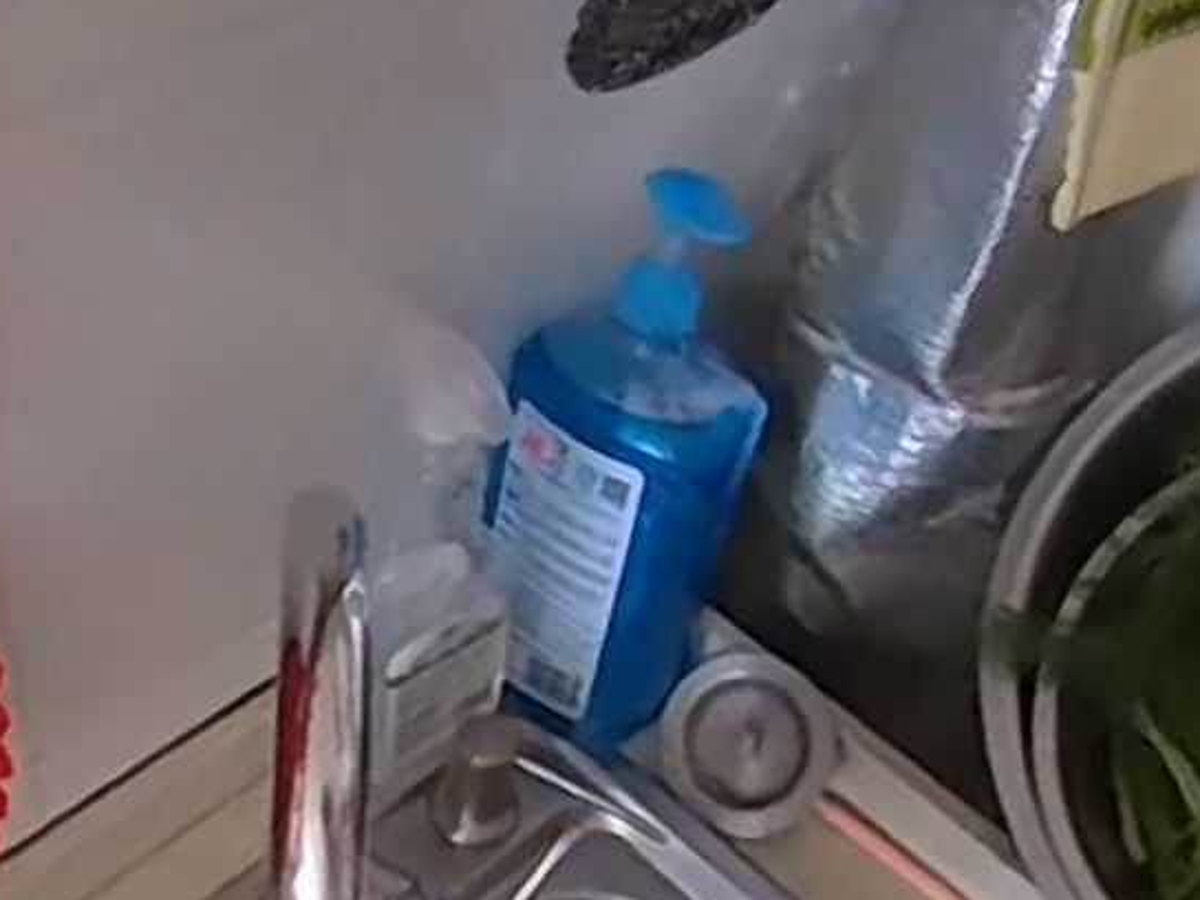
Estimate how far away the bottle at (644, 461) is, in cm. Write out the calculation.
Edge pixels: (711, 176), (530, 717)
Physical size ≈ 26.0 cm
Size in the image = √((711 − 530)² + (717 − 176)²) = 570 px
Focal length ≈ 1560 px
Distance = focal length × physical size ÷ size in the image = 1560 × 26.0 ÷ 570 = 71.2 cm
